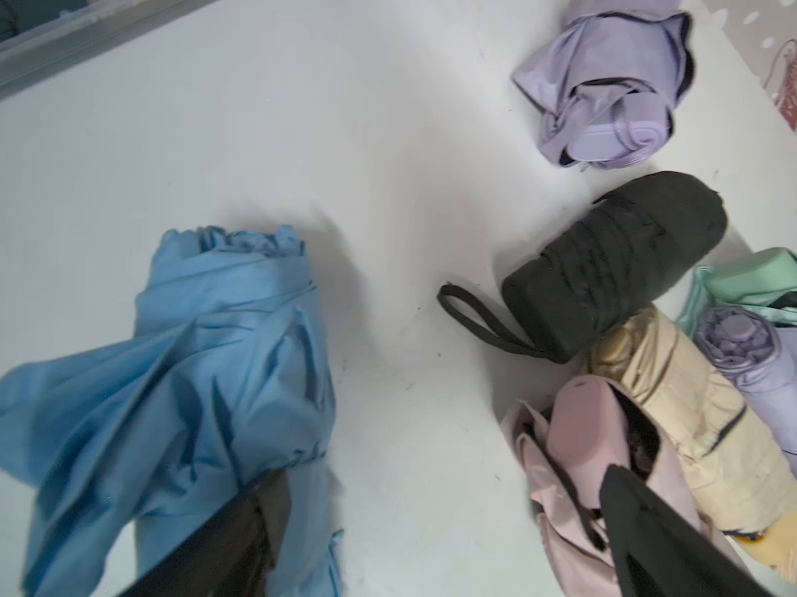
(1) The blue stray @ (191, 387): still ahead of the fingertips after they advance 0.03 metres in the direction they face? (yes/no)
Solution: no
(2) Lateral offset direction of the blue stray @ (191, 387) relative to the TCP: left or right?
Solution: left
